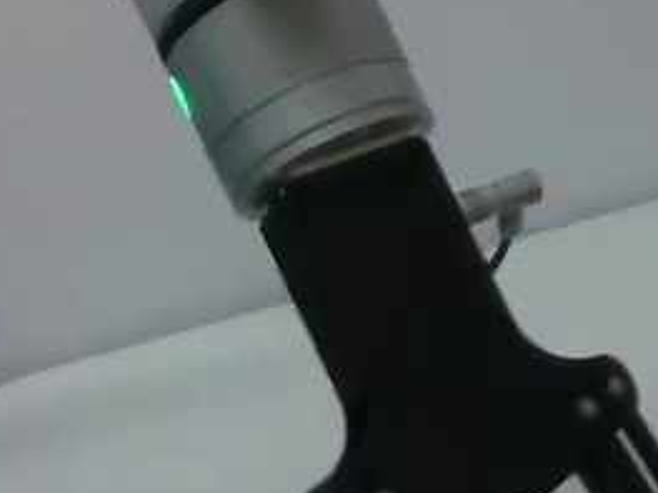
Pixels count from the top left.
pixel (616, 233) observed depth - 0.905 meters.
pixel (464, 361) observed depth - 0.355 meters.
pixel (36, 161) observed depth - 0.893 meters.
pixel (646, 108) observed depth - 0.953 meters.
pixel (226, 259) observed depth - 0.928 meters.
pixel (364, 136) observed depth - 0.356 meters.
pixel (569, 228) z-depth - 0.939 meters.
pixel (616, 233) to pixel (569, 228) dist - 0.041 meters.
